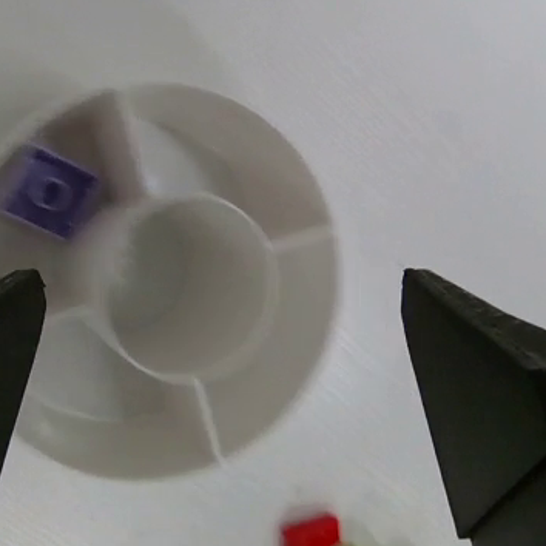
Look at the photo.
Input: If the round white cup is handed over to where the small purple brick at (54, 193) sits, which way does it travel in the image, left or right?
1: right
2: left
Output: 2
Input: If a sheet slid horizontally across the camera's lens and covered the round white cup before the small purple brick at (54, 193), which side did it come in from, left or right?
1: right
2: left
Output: 1
